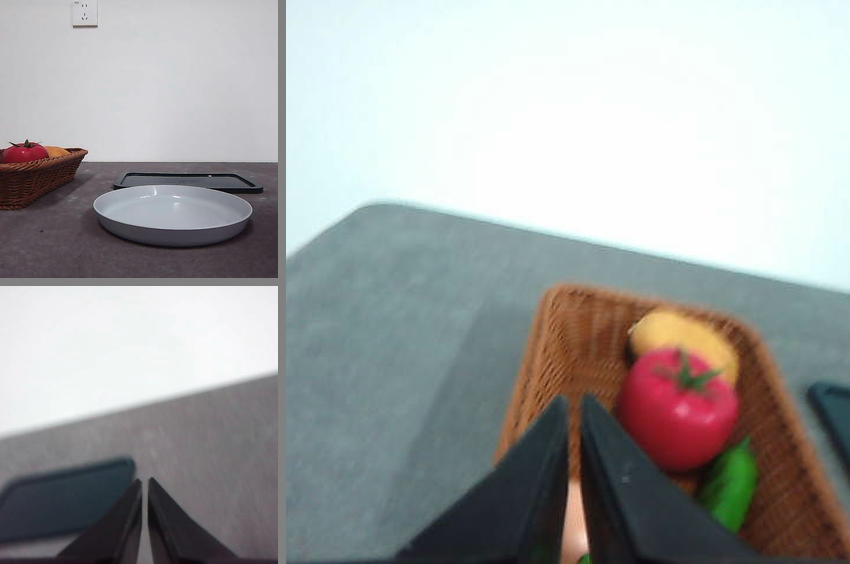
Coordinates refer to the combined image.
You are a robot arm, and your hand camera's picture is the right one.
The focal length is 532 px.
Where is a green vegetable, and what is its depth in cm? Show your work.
Location: (728, 484)
Opposite edges: (709, 468), (754, 492)
Span in pixels = √((754 − 709)² + (492 − 468)²) = 51 px
True span ≈ 3.2 cm
Distance = focal length × true span / span in pixels = 532 × 3.2 / 51 = 33.4 cm
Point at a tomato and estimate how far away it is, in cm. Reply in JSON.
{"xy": [677, 407], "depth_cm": 35.2}
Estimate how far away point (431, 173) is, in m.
0.75
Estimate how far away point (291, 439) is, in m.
0.36
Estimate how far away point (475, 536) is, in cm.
7.1
